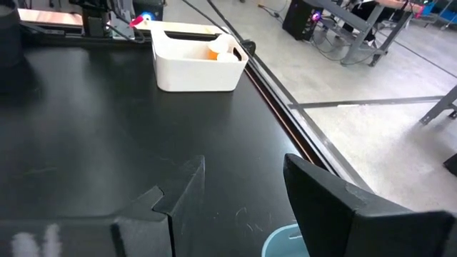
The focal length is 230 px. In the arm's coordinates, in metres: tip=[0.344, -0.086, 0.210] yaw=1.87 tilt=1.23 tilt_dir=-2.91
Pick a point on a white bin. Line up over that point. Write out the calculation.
White bin: pixel (188, 73)
Spot straight below the gripper: below the image
Error right in the image ≈ -0.059 m
Error up in the image ≈ 0.352 m
Image right, in the arm's axes = (cos(yaw), sin(yaw)) = (cos(1.87), sin(1.87)) = (-0.295, 0.956)
Image up, in the arm's axes = (-sin(yaw), cos(yaw)) = (-0.956, -0.295)
Move = error right × image right + error up × image up = -0.059 × (-0.295, 0.956) + 0.352 × (-0.956, -0.295) = (-0.319, -0.160) m
New position = tip + move = (0.344, -0.086) + (-0.319, -0.160) = (0.025, -0.246) m
Length of the move = √((-0.319)² + (-0.160)²) = 0.357 m
Lined up before the move (within 0.02 m)? 0.357 ≥ 0.02, so no
